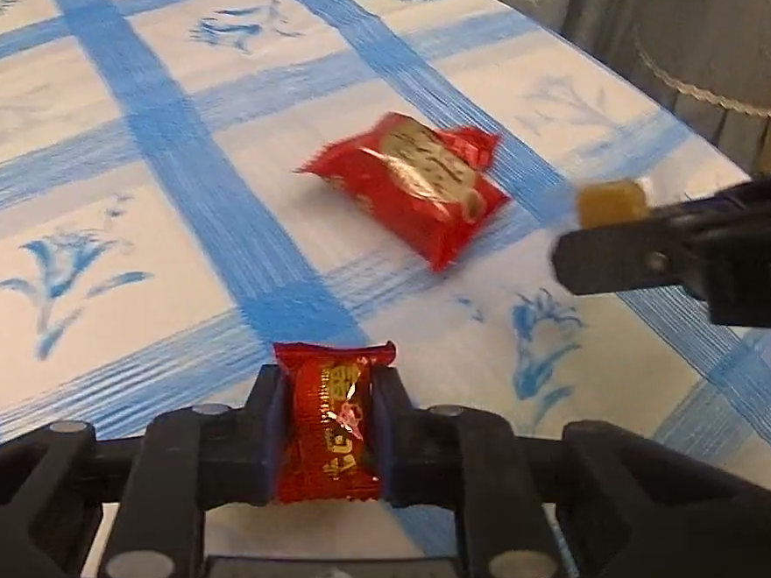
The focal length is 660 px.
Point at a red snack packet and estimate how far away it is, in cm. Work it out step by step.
Location: (328, 420)
Edges: (334, 348), (335, 499)
Size in pixels = sqrt((335 - 334)^2 + (499 - 348)^2) = 151 px
Real size: about 3.3 cm
Distance from the camera = focal length * real size / size in pixels = 660 * 3.3 / 151 = 14.4 cm
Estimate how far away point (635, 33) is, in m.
1.205
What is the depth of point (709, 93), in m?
1.087
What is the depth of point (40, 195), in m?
0.236
